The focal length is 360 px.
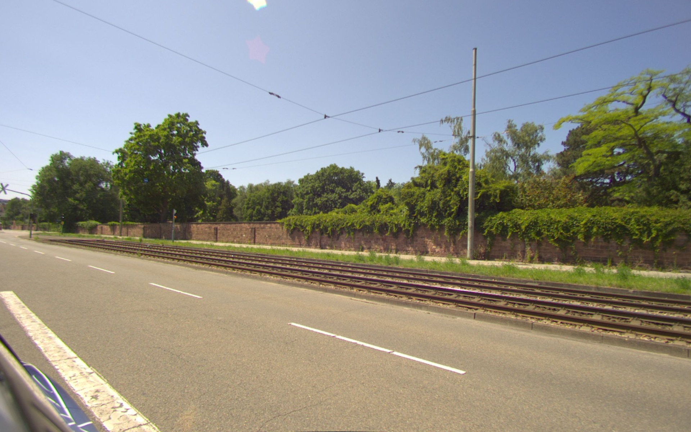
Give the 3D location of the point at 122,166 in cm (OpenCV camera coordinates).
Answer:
(-2742, -586, 4527)

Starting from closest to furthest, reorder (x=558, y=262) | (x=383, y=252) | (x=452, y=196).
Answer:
(x=558, y=262) < (x=452, y=196) < (x=383, y=252)

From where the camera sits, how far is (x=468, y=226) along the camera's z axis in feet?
65.2

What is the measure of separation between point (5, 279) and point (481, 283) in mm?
15234

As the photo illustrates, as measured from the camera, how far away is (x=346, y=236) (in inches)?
1015

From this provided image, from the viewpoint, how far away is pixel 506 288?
11.9 m

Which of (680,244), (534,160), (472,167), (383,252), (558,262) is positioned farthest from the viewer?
(534,160)

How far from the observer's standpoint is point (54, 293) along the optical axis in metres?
8.51

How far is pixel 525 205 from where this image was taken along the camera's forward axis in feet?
64.4

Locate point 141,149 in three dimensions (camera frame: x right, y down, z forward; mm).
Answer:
(-27907, -8908, 50385)

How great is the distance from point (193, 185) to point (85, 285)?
127 ft

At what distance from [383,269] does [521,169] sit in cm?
2932

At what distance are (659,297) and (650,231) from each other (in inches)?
273

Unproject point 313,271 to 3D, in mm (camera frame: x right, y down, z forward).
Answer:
(-1202, 2452, 16016)

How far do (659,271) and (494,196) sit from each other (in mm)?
7501

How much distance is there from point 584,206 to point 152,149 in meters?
48.2

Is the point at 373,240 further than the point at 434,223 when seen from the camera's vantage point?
Yes

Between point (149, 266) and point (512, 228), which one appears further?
point (512, 228)

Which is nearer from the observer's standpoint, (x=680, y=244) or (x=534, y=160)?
(x=680, y=244)

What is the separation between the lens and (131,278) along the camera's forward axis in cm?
1231

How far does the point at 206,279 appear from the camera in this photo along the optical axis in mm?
12816

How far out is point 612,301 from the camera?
33.0 ft

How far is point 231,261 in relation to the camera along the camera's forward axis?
807 inches
